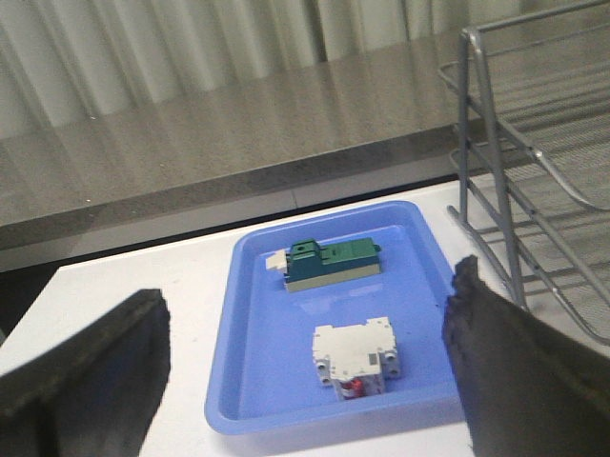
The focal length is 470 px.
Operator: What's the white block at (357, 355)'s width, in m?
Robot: ~0.074 meters
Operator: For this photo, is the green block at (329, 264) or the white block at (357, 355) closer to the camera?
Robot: The white block
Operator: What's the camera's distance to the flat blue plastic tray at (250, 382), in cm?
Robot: ~47.0 centimeters
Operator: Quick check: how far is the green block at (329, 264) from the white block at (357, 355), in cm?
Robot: ~15.9 centimeters
